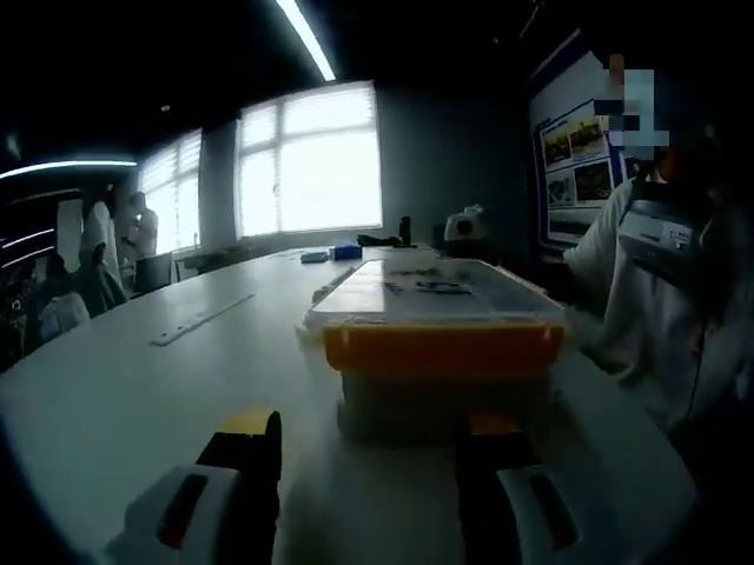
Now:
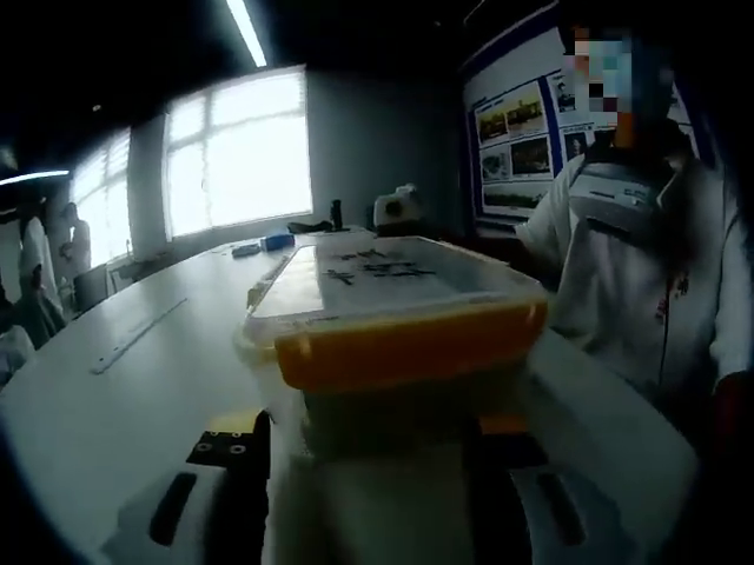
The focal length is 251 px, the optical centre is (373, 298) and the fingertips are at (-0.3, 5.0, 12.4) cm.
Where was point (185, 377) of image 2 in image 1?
[246, 360]
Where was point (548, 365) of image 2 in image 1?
[572, 386]
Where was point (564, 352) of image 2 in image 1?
[589, 375]
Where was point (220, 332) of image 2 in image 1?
[284, 326]
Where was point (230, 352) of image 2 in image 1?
[291, 344]
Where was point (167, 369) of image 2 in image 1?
[228, 353]
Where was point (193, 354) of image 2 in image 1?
[256, 342]
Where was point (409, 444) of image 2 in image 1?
[435, 437]
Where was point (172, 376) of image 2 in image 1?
[233, 357]
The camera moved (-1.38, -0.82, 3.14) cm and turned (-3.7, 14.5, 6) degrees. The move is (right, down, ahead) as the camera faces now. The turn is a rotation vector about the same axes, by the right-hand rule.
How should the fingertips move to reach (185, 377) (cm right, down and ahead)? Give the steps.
Same point in image 1: (246, 360)
Lens distortion: too large to triangulate
Depth by eye ≈ 19.0 cm
Right of the camera ≈ -19.0 cm
Down from the camera ≈ 7.9 cm
From the fingertips = (right, down, depth) - fingertips = (-19.0, 7.9, 19.0) - (-0.3, 5.0, 12.4) = (-18.7, 2.9, 6.6) cm
Between the fingers? no
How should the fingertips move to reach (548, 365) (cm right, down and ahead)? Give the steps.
Same point in image 1: (572, 386)
Lens distortion: too large to triangulate
Depth by eye ≈ 18.0 cm
Right of the camera ≈ 15.8 cm
Down from the camera ≈ 6.1 cm
From the fingertips = (right, down, depth) - fingertips = (15.8, 6.1, 18.0) - (-0.3, 5.0, 12.4) = (16.1, 1.1, 5.6) cm
Between the fingers? no
